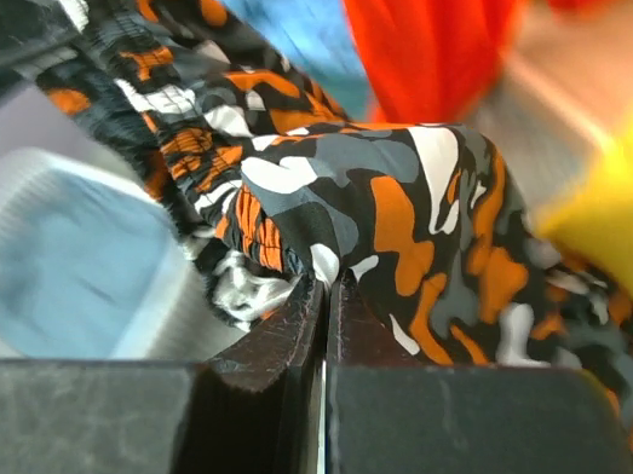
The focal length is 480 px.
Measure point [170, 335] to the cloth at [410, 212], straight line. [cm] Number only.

41.2

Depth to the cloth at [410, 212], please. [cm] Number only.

16.4

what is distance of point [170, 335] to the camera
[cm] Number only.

51.3

